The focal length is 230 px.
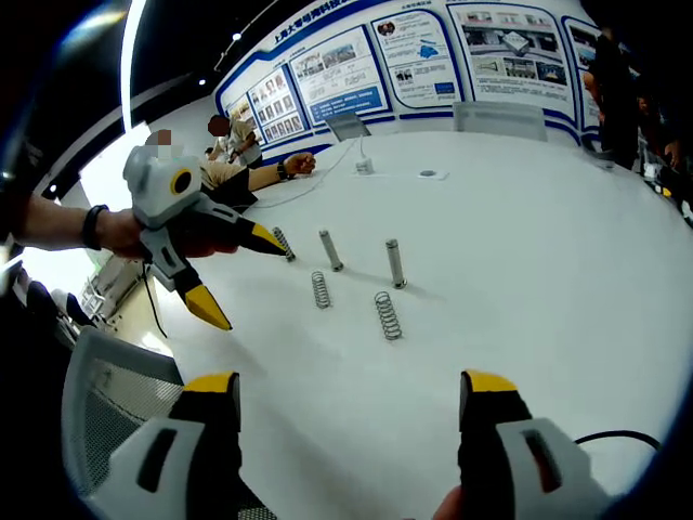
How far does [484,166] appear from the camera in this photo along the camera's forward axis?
444mm

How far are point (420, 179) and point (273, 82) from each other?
10.509ft

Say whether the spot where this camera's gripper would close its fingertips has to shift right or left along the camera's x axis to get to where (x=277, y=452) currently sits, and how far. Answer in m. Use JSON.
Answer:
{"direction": "left", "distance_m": 0.065}

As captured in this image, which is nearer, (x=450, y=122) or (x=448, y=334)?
(x=448, y=334)

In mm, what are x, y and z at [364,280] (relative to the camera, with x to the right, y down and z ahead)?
(16, 14, 271)

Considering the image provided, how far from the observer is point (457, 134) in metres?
0.746

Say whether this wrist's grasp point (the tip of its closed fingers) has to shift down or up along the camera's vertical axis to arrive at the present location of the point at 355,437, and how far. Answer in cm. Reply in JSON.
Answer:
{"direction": "down", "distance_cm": 6.7}

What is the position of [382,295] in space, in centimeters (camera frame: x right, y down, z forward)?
(3.4, 2.9, 24.4)

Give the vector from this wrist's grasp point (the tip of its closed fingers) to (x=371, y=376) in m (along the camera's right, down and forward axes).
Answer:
(0.014, 0.030, 0.052)

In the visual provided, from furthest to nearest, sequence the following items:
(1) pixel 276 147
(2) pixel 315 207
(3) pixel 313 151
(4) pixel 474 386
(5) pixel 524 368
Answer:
(1) pixel 276 147 → (3) pixel 313 151 → (2) pixel 315 207 → (5) pixel 524 368 → (4) pixel 474 386

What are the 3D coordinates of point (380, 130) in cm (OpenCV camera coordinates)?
(31.8, -147.7, 211.0)

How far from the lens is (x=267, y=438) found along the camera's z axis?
0.489 feet

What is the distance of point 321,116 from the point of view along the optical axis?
2348 millimetres

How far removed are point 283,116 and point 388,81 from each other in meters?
1.690

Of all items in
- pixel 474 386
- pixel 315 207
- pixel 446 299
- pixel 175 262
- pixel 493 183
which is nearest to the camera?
pixel 474 386

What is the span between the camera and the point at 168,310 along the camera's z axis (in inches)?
14.02

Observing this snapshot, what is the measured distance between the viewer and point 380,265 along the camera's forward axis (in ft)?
0.921

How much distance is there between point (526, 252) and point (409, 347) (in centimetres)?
19.1

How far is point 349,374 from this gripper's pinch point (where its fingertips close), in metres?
0.067

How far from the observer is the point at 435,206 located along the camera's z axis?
1.162 feet

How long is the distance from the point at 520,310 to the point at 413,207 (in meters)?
0.250

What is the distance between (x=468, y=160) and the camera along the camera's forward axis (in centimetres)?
48.9

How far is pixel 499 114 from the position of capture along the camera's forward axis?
636 mm

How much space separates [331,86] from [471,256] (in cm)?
267.7

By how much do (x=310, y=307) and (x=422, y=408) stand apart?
6.59 inches

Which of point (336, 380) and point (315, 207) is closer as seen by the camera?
point (336, 380)

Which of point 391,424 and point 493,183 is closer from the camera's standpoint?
point 391,424
